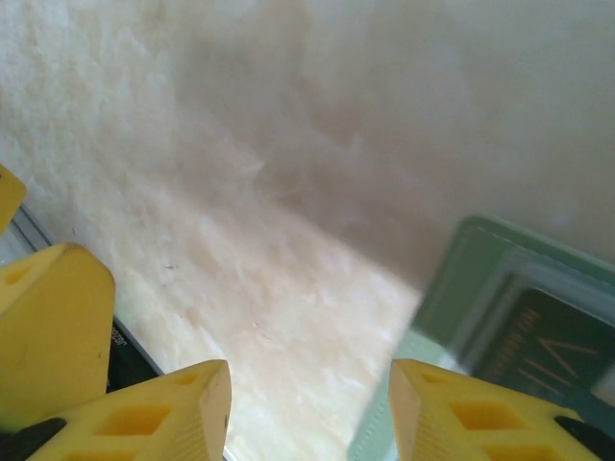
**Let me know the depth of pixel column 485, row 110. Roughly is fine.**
I'd estimate 4 inches.

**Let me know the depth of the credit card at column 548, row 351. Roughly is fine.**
I'd estimate 3 inches.

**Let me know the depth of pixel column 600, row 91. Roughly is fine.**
I'd estimate 3 inches.

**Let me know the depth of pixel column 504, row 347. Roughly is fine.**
I'd estimate 4 inches.

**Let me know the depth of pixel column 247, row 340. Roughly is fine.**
I'd estimate 7 inches.

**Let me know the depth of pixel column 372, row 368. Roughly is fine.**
I'd estimate 5 inches.

